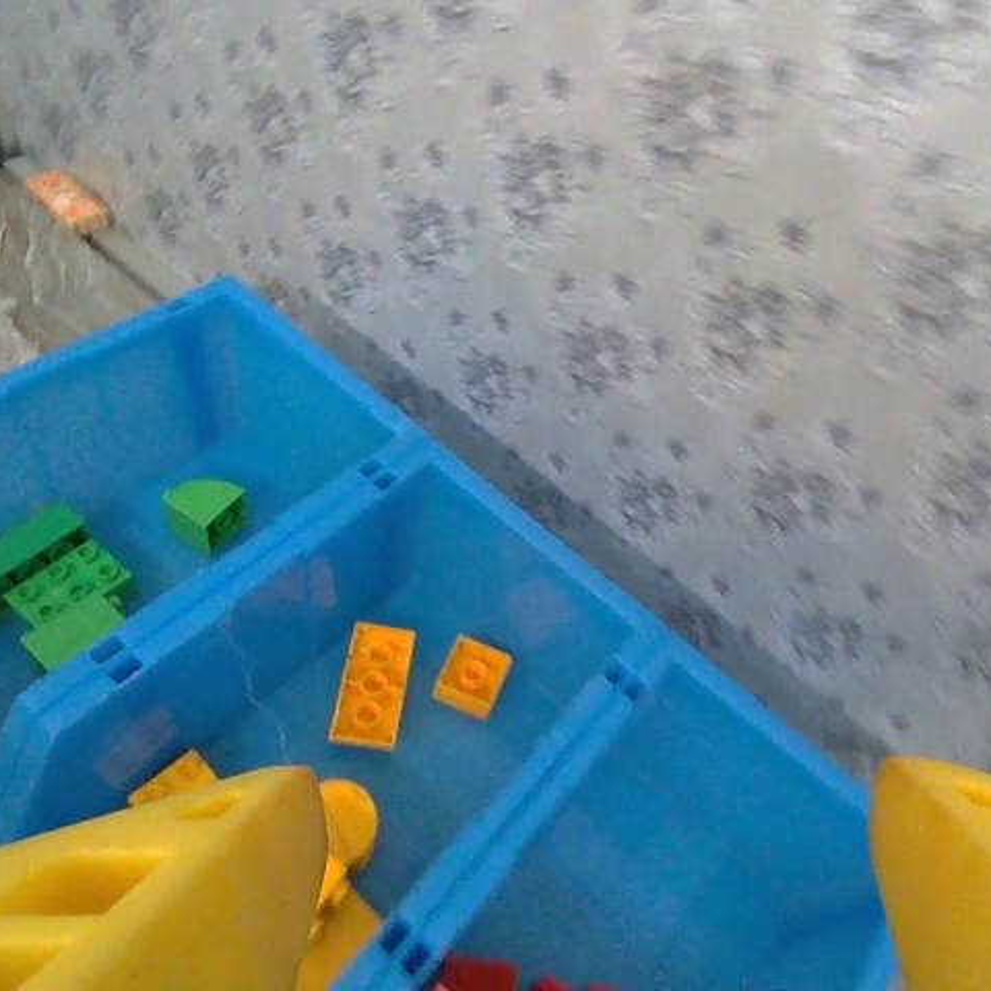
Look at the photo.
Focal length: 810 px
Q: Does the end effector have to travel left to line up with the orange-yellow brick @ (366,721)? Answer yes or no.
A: yes
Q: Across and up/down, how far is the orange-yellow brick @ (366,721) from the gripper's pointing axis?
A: left by 114 mm; down by 206 mm
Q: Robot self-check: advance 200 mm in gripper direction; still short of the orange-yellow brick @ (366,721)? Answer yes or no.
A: yes
